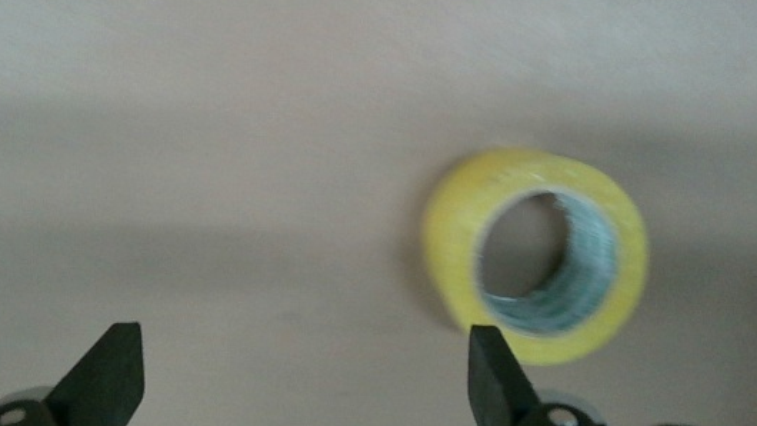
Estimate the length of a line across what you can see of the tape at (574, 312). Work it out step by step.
True size ≈ 12.6 cm
Opposite edges: (432, 194), (633, 308)
Size in the image = √((633 - 432)² + (308 - 194)²) = 231 px
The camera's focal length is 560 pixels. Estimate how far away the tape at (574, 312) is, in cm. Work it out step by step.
Depth = focal length × true size / size in the image = 560 × 12.6 / 231 = 30.5 cm
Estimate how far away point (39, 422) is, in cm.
10.3
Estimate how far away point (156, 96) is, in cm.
30.8
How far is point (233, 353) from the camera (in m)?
0.329
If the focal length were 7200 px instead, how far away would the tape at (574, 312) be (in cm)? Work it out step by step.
Depth = focal length × true size / size in the image = 7200 × 12.6 / 231 = 392.7 cm
